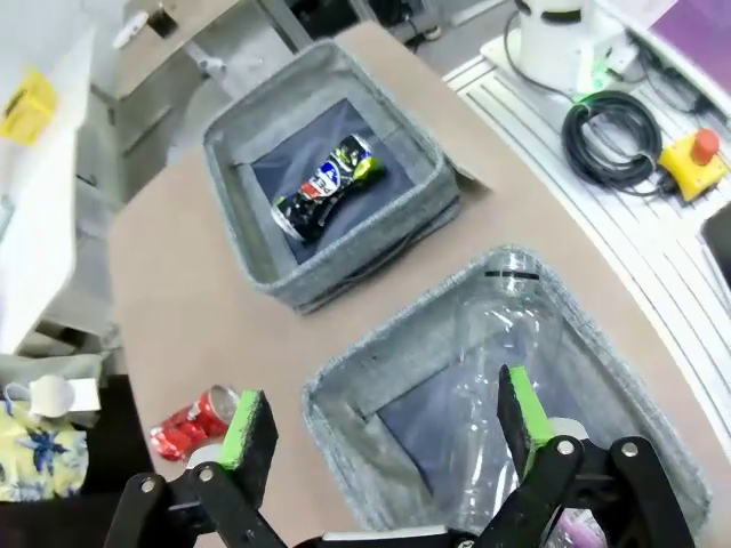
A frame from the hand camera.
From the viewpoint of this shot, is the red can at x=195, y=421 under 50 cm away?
Yep
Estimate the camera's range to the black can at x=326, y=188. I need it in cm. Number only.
43.8
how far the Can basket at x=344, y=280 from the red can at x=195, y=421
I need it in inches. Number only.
9.2
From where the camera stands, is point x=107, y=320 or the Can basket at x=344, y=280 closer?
Can basket at x=344, y=280
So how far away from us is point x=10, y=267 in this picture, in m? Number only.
0.862
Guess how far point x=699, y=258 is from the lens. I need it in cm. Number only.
41.8
